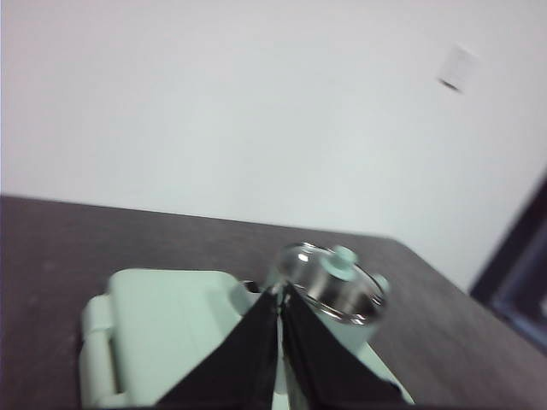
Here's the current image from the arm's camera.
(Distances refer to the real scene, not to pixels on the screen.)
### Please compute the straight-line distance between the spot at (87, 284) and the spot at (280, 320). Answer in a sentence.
A straight line from the spot at (87, 284) to the spot at (280, 320) would be 20.5 inches long.

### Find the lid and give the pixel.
(333, 274)

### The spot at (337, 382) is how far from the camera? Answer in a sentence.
The range from the camera to the spot at (337, 382) is 2.8 inches.

